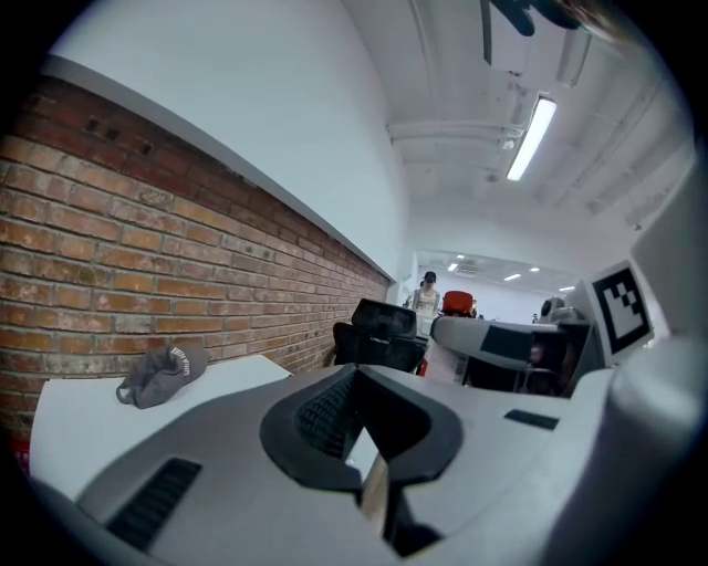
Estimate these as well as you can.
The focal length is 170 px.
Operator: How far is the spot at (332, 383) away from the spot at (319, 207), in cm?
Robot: Approx. 75.7 centimeters.
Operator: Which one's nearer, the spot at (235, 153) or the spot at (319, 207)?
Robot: The spot at (235, 153).
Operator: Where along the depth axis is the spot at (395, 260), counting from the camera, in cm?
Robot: Approx. 241.7 centimeters.
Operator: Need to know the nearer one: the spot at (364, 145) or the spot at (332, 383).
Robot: The spot at (332, 383).
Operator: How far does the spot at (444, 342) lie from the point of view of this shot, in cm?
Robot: Approx. 11.5 centimeters.
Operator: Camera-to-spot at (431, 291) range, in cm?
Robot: Approx. 227.7 centimeters.
